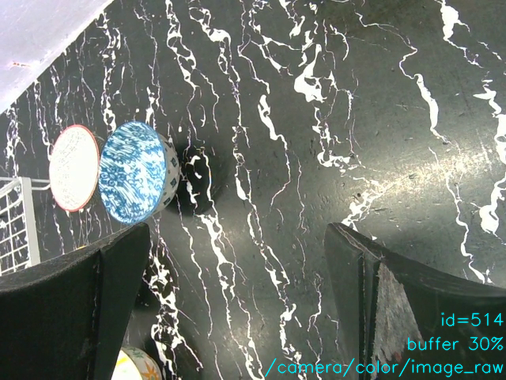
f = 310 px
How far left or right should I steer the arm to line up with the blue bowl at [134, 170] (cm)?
Left: 14.4 centimetres

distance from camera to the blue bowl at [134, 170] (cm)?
~40.7 centimetres

